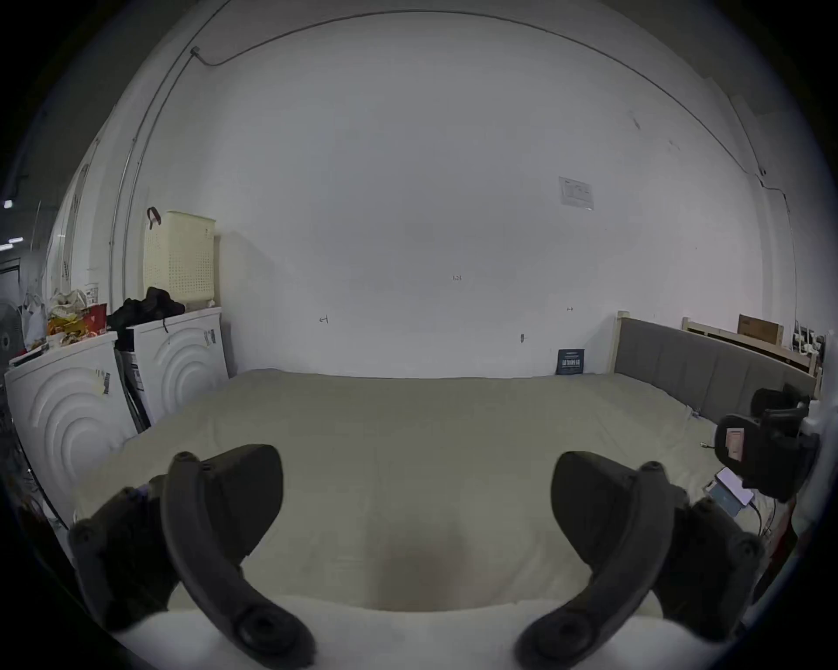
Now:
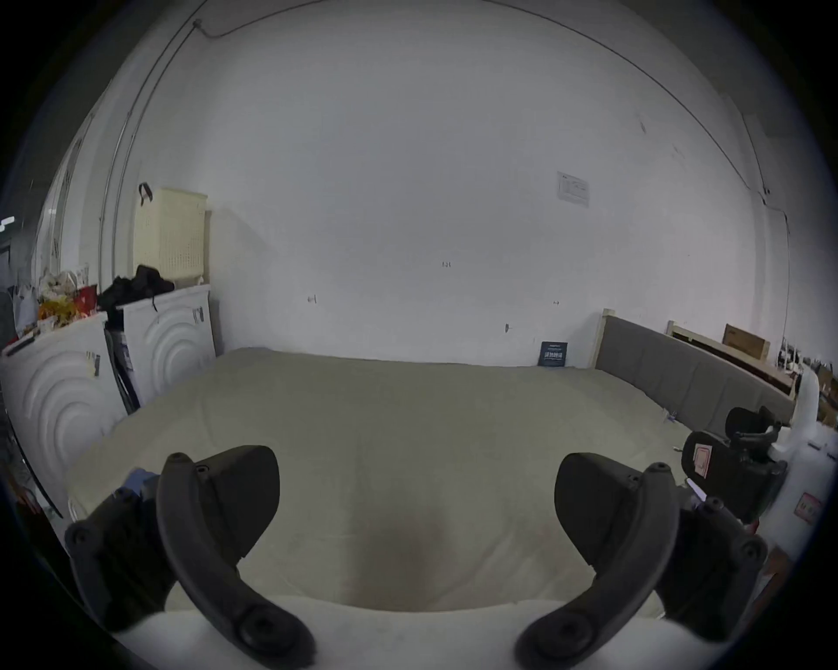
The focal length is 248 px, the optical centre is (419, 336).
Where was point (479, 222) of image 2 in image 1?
[485, 233]
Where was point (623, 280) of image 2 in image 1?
[633, 281]
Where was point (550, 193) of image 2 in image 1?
[554, 199]
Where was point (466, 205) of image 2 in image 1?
[471, 217]
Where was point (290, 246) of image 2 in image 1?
[299, 267]
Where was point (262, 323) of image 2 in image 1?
[273, 344]
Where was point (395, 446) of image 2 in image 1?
[412, 463]
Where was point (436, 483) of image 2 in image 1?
[457, 498]
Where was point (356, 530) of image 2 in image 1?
[372, 550]
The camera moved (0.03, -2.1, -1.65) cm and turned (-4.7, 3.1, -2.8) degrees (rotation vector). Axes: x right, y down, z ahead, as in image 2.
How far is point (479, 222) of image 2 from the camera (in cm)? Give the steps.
Same point in image 1: (485, 233)
Lens distortion: too large to triangulate
Depth ≈ 106.3 cm
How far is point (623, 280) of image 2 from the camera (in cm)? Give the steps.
Same point in image 1: (633, 281)
Lens distortion: too large to triangulate
Depth ≈ 113.8 cm
